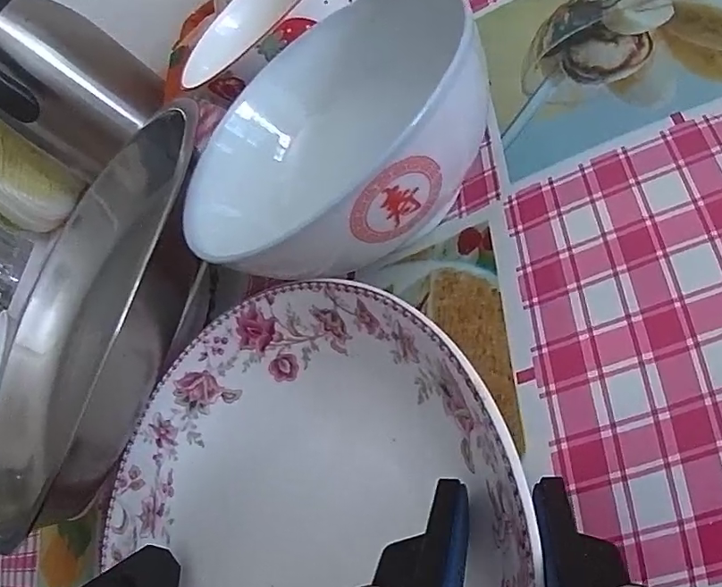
The depth of point (303, 189) is 19.9 centimetres.
The picture puts point (456, 471) at a depth of 13.0 centimetres.
From the lens, point (314, 392) is about 17.3 centimetres away.
The estimated depth of point (75, 37) from the camera is 41.9 centimetres.
Of point (54, 427) and point (177, 515), the more distant from the viewpoint is point (54, 427).
